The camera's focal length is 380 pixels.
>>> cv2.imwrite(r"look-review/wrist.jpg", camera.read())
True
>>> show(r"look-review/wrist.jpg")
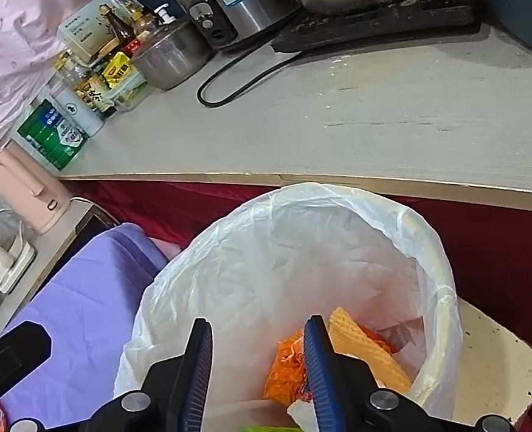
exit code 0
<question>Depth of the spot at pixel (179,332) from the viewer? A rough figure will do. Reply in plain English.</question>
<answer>The camera depth at the spot at pixel (179,332) is 32 centimetres.</answer>
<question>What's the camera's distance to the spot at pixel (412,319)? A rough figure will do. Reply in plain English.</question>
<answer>Looking through the camera, the spot at pixel (412,319) is about 34 centimetres away.</answer>
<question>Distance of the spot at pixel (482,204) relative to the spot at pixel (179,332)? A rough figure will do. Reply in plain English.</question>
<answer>The actual distance between the spot at pixel (179,332) and the spot at pixel (482,204) is close to 27 centimetres.</answer>
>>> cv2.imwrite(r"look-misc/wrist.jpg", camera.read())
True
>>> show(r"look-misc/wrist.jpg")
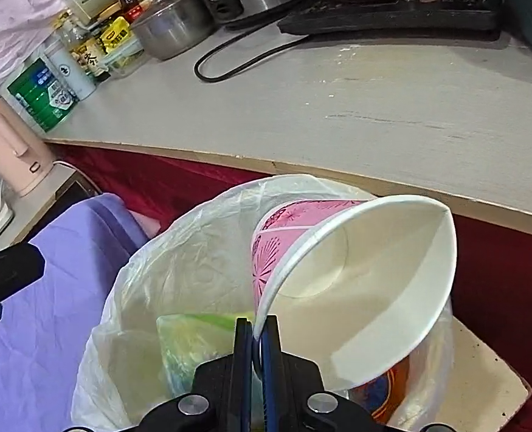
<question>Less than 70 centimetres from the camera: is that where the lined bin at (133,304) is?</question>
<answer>yes</answer>
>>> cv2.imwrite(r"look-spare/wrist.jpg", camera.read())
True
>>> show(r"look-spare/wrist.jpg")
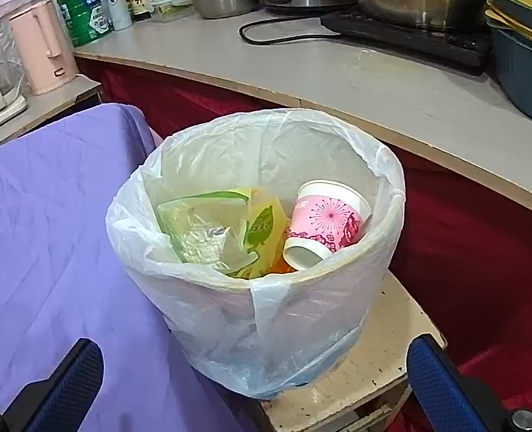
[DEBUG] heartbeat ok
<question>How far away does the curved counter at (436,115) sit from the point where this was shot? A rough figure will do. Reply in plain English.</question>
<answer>The camera depth at the curved counter at (436,115) is 37 centimetres.</answer>
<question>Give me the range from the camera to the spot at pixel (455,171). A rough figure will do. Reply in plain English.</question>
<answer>The spot at pixel (455,171) appears at a camera distance of 32 centimetres.</answer>
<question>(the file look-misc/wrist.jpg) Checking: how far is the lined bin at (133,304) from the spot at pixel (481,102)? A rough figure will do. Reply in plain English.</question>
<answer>Taking depth into account, the lined bin at (133,304) and the spot at pixel (481,102) are 32 centimetres apart.</answer>
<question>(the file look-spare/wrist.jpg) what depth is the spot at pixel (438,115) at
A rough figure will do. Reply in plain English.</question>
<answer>The spot at pixel (438,115) sits 37 centimetres from the camera.</answer>
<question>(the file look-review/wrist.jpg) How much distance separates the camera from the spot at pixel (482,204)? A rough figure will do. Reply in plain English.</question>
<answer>In camera coordinates, the spot at pixel (482,204) has a depth of 22 centimetres.</answer>
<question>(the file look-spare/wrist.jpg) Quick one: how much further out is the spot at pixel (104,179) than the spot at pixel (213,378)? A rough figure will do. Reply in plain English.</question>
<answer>Behind the spot at pixel (213,378), at a greater camera distance, sits the spot at pixel (104,179), by 11 centimetres.</answer>
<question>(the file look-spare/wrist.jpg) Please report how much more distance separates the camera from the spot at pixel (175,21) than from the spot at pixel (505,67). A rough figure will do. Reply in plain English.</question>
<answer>Along the optical axis, the spot at pixel (175,21) is offset behind the spot at pixel (505,67) by 54 centimetres.</answer>
